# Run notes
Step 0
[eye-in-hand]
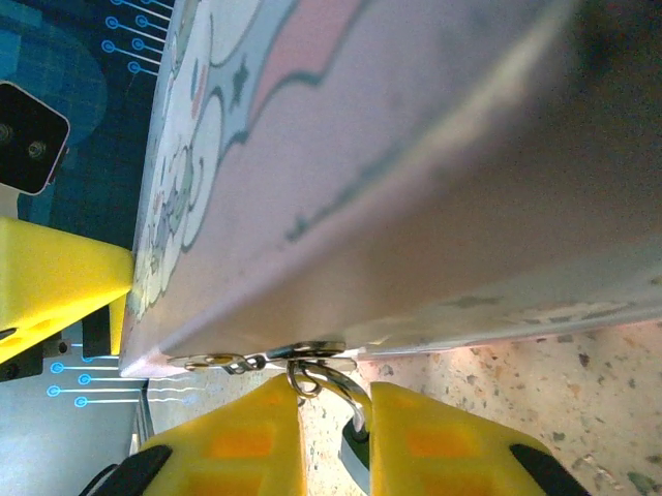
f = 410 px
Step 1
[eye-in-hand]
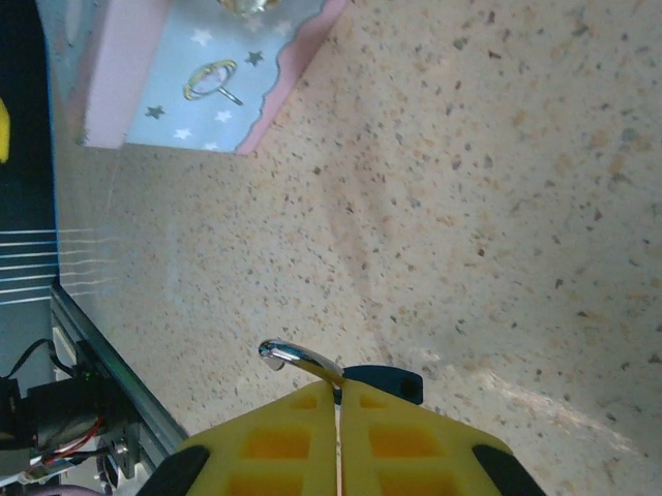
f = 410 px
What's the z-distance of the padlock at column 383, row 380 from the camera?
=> Approximately 0.104 m
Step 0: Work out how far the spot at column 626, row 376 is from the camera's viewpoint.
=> Approximately 0.072 m
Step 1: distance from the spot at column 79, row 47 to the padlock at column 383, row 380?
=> Approximately 0.149 m
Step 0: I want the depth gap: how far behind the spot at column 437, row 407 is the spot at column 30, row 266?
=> Approximately 0.044 m
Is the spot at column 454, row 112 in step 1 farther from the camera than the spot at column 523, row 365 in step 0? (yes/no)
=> Yes
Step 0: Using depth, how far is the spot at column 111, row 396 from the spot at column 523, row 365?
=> Approximately 0.730 m
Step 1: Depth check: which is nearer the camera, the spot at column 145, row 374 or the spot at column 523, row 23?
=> The spot at column 523, row 23
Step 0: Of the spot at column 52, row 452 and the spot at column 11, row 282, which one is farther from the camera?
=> The spot at column 52, row 452
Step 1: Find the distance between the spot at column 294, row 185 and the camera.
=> Approximately 0.177 m
